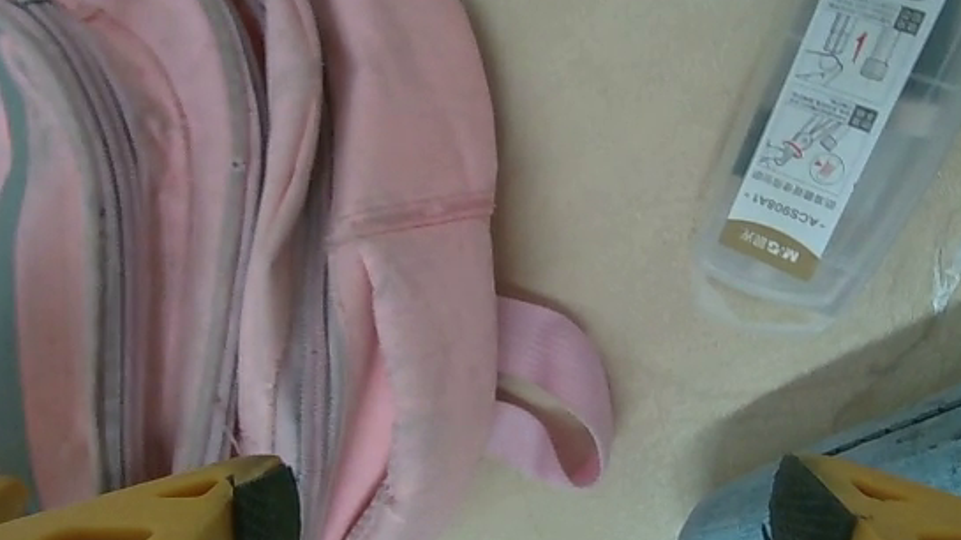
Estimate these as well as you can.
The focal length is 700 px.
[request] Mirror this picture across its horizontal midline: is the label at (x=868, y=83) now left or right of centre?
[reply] right
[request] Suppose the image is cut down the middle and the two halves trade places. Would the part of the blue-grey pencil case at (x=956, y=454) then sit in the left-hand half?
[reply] yes
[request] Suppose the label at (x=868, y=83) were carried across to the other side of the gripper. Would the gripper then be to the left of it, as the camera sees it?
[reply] no
